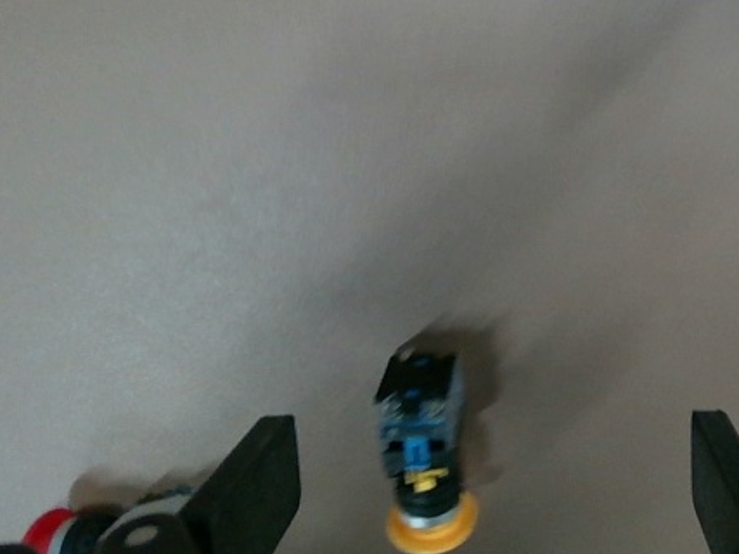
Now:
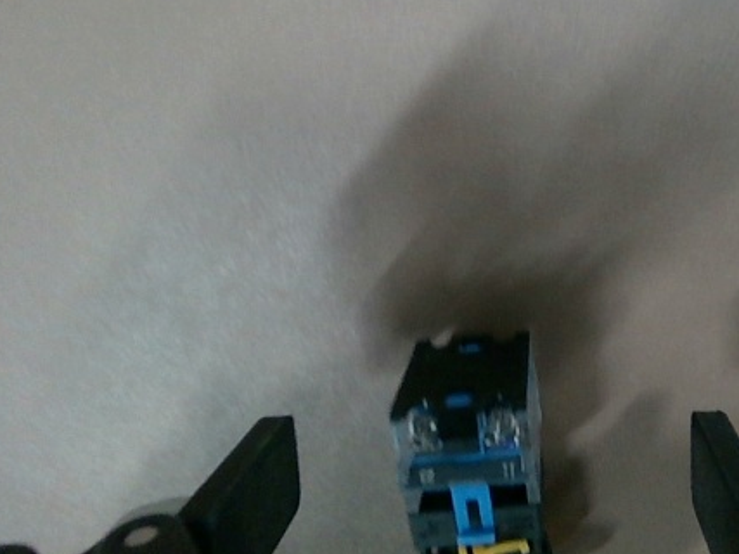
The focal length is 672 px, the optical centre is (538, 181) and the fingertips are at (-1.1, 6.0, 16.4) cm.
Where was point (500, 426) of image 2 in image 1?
[434, 408]
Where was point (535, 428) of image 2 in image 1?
[454, 409]
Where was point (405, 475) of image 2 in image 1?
[381, 431]
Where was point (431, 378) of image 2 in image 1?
[398, 379]
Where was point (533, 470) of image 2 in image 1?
[451, 432]
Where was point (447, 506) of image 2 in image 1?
[401, 449]
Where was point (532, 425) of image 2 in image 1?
[452, 407]
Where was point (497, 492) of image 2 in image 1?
[431, 442]
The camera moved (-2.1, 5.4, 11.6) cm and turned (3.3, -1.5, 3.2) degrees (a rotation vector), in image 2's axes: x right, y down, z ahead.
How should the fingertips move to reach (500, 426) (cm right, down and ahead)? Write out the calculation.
Match in image 1: (434, 408)
Lens distortion: small, but the parallax is too slight for a reliable depth
Depth by eye ≈ 14.1 cm
Right of the camera = (x - centre x) · depth / focal length = (500 - 538) · 14.1 / 672 = -0.8 cm
Down from the camera = (y - centre y) · depth / focal length = (426 - 181) · 14.1 / 672 = 5.1 cm
Offset = (right, down, depth) - fingertips = (-0.8, 5.1, 14.1) - (-1.1, 6.0, 16.4) = (0.3, -0.9, -2.3) cm
Between the fingers? maybe
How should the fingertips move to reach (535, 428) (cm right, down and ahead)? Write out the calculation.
Match in image 1: (454, 409)
Lens distortion: small
With the camera's turn undone = (454, 409) rotated by (-3.3, 1.5, -3.2) degrees = (484, 456)
Disparity in x = 484 - 535 = -51 px
Pixels from centre = 484 - 538 = -54 px
Depth = (focal length · move right - pixels from centre · move ahead) / disparity = (672 · (-2.1) - (-54) · 11.6) / (-51) = (-1411.2 - (-626.4)) / (-51) = -784.8 / (-51) = 15.4 cm
Right of the camera = (x - centre x) · depth / focal length = (535 - 538) · 15.4 / 672 = -0.1 cm
Down from the camera = (y - centre y) · depth / focal length = (428 - 181) · 15.4 / 672 = 5.7 cm
Offset = (right, down, depth) - fingertips = (-0.1, 5.7, 15.4) - (-1.1, 6.0, 16.4) = (1.0, -0.3, -1.0) cm
Between the fingers? yes
